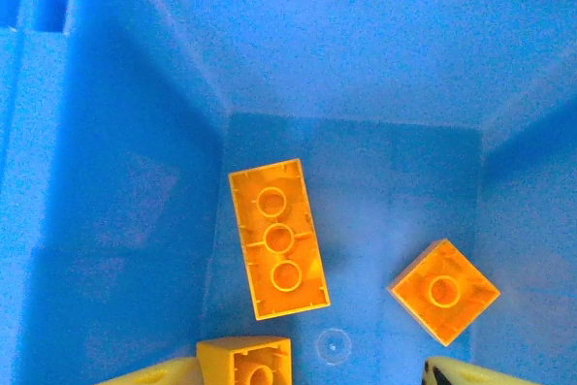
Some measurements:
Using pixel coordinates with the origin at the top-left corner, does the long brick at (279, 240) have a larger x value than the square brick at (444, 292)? No.
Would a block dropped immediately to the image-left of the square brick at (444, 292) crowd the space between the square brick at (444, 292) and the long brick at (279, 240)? Yes.
